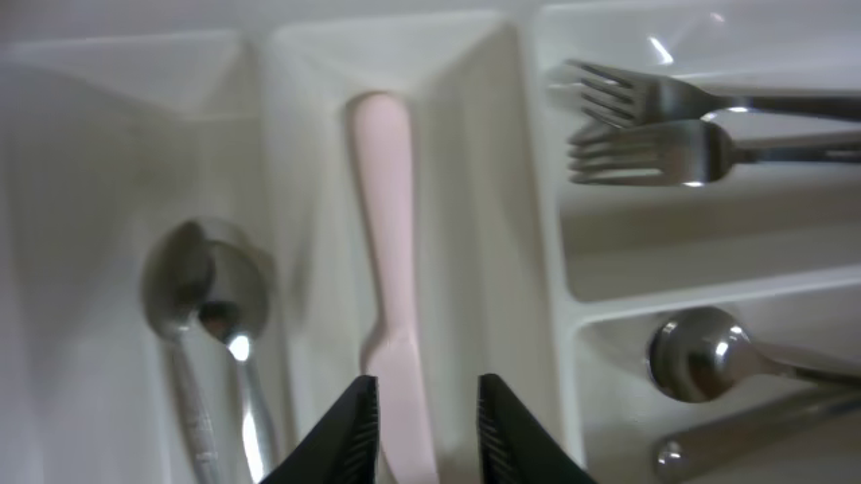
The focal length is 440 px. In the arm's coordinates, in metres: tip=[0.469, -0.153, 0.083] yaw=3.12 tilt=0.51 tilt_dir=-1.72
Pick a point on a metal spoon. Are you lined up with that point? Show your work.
Metal spoon: pixel (178, 273)
Going straight down, the gripper lands at: (414, 333)
Error right in the image: about -0.094 m
Error up in the image: about 0.025 m
Image right, in the arm's axes = (cos(yaw), sin(yaw)) = (cos(3.12), sin(3.12)) = (-1.000, 0.022)
Image up, in the arm's axes = (-sin(yaw), cos(yaw)) = (-0.022, -1.000)
Move = error right * image right + error up * image up = -0.094 * (-1.000, 0.022) + 0.025 * (-0.022, -1.000) = (0.093, -0.027) m
New position = tip + move = (0.469, -0.153) + (0.093, -0.027) = (0.562, -0.180) m
Length of the move = sqrt(0.093^2 + (-0.027)^2) = 0.097 m
Lined up (within 0.02 m)? 0.097 >= 0.02, so no
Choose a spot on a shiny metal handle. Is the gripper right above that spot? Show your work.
Shiny metal handle: pixel (697, 449)
Going straight down, the gripper lands at: (414, 333)
Error right in the image: about 0.123 m
Error up in the image: about -0.050 m
Image right, in the arm's axes = (cos(yaw), sin(yaw)) = (cos(3.12), sin(3.12)) = (-1.000, 0.022)
Image up, in the arm's axes = (-sin(yaw), cos(yaw)) = (-0.022, -1.000)
Move = error right * image right + error up * image up = 0.123 * (-1.000, 0.022) + (-0.050) * (-0.022, -1.000) = (-0.122, 0.053) m
New position = tip + move = (0.469, -0.153) + (-0.122, 0.053) = (0.347, -0.100) m
Length of the move = sqrt((-0.122)^2 + 0.053^2) = 0.133 m
Lined up (within 0.02 m)? 0.133 >= 0.02, so no
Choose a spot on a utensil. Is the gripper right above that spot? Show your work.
Utensil: pixel (674, 153)
Going straight down, the gripper lands at: (414, 333)
Error right in the image: about 0.104 m
Error up in the image: about 0.074 m
Image right, in the arm's axes = (cos(yaw), sin(yaw)) = (cos(3.12), sin(3.12)) = (-1.000, 0.022)
Image up, in the arm's axes = (-sin(yaw), cos(yaw)) = (-0.022, -1.000)
Move = error right * image right + error up * image up = 0.104 * (-1.000, 0.022) + 0.074 * (-0.022, -1.000) = (-0.106, -0.072) m
New position = tip + move = (0.469, -0.153) + (-0.106, -0.072) = (0.363, -0.225) m
Length of the move = sqrt((-0.106)^2 + (-0.072)^2) = 0.128 m
Lined up (within 0.02 m)? 0.128 >= 0.02, so no
